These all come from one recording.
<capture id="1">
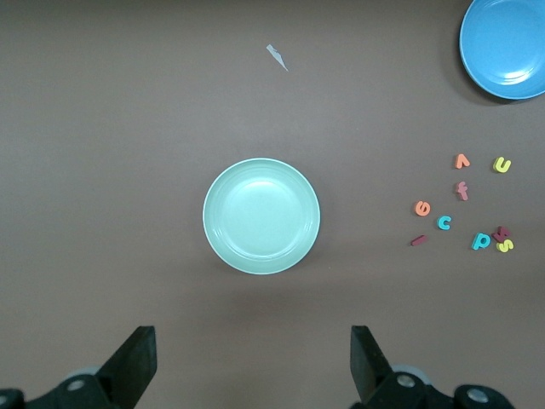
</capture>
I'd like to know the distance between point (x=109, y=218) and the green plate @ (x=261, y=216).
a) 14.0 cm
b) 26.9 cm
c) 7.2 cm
b) 26.9 cm
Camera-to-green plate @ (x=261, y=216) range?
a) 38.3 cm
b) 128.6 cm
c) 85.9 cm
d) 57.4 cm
d) 57.4 cm
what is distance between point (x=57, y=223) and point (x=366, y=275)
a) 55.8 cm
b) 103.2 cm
a) 55.8 cm
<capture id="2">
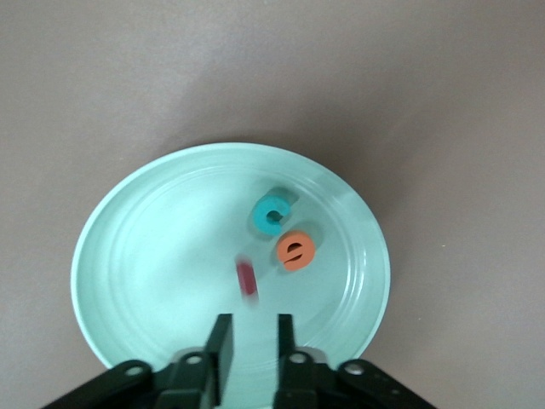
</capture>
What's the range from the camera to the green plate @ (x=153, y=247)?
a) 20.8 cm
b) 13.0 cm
a) 20.8 cm
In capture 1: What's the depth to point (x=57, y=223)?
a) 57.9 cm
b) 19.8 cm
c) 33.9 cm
a) 57.9 cm
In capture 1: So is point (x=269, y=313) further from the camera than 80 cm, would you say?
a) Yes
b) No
b) No
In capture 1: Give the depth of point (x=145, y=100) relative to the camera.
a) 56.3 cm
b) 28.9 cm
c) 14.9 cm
a) 56.3 cm
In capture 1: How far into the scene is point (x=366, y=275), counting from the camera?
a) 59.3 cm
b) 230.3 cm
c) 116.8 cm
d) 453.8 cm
a) 59.3 cm
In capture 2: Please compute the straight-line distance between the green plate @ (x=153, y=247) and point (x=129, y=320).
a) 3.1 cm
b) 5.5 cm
b) 5.5 cm
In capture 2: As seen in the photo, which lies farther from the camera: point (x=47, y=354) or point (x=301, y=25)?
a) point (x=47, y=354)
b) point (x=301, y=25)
a) point (x=47, y=354)
